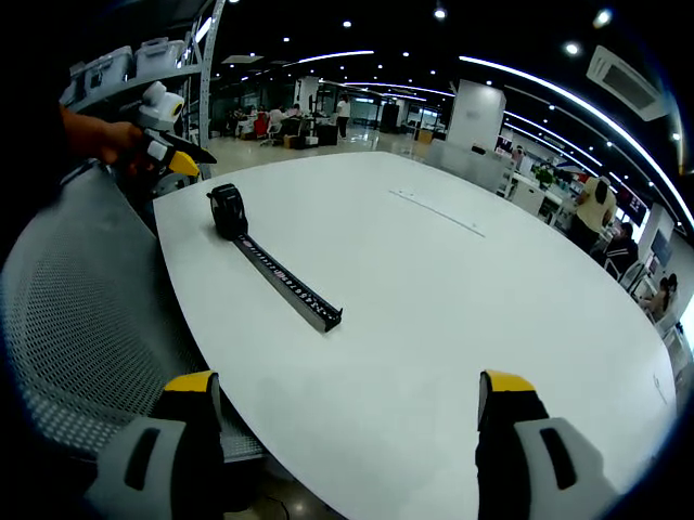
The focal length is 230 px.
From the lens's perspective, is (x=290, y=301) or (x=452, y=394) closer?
(x=452, y=394)

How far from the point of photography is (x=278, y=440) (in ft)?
0.481

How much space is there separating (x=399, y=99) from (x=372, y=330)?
7168 mm

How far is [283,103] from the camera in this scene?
509.4 centimetres

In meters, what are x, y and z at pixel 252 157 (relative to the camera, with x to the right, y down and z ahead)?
(-1.711, -1.917, 3.372)

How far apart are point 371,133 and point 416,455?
20.982 ft

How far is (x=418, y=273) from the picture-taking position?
34.9 centimetres

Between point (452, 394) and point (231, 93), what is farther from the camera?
point (231, 93)

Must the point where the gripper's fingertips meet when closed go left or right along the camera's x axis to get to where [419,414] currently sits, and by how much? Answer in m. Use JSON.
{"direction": "right", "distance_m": 0.061}

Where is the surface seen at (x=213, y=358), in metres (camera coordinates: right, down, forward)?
(-0.144, 0.094, 0.195)

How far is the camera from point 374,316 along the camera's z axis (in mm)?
272

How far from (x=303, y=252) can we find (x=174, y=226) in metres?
0.305

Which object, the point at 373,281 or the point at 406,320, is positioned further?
the point at 373,281

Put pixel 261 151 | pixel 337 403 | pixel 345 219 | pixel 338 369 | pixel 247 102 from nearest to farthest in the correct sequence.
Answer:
pixel 337 403, pixel 338 369, pixel 345 219, pixel 261 151, pixel 247 102

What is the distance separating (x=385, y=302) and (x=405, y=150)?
18.534ft

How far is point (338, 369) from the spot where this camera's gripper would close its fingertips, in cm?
9.6

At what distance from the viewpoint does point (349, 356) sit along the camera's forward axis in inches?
8.87

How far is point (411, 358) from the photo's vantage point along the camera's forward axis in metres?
0.231

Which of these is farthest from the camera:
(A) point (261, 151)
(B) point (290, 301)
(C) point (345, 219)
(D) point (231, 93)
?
(D) point (231, 93)

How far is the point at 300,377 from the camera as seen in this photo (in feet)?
0.655

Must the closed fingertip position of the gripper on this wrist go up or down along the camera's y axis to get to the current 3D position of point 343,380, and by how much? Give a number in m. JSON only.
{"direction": "down", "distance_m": 0.047}

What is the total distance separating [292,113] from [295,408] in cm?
558.0

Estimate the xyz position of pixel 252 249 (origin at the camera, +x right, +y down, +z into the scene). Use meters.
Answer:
(-0.152, -0.029, 0.328)

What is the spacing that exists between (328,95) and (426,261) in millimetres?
6662

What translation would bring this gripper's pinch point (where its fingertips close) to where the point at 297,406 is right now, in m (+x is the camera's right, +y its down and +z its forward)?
(-0.052, 0.063, 0.050)

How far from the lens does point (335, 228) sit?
0.423 metres

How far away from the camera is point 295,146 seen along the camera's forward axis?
4.070 m
